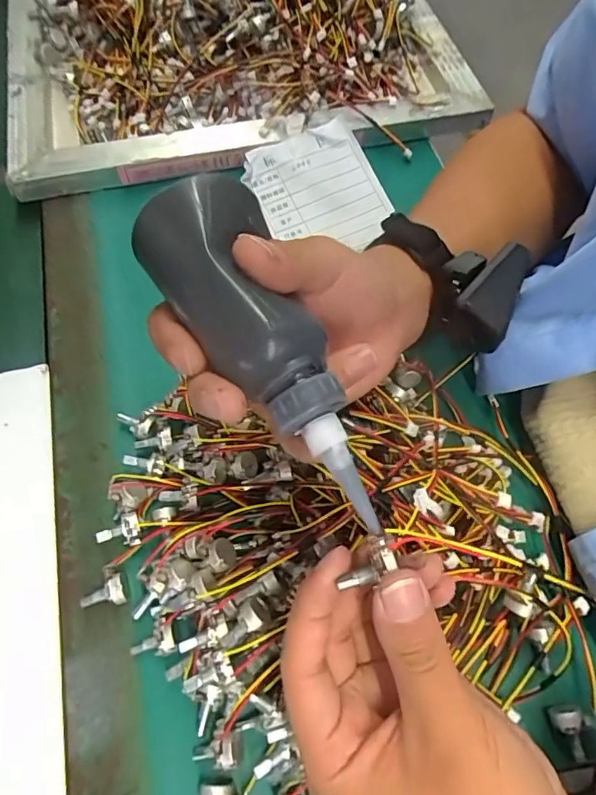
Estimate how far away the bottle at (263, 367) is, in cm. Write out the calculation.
Opposite edges: (154, 195), (382, 535)
Actual size ~ 15.7 cm
Size in pixels = sqrt((382 - 154)**2 + (535 - 195)**2) = 409 px
Focal length ~ 510 px
Distance from the camera = focal length * actual size / size in pixels = 510 * 15.7 / 409 = 19.6 cm
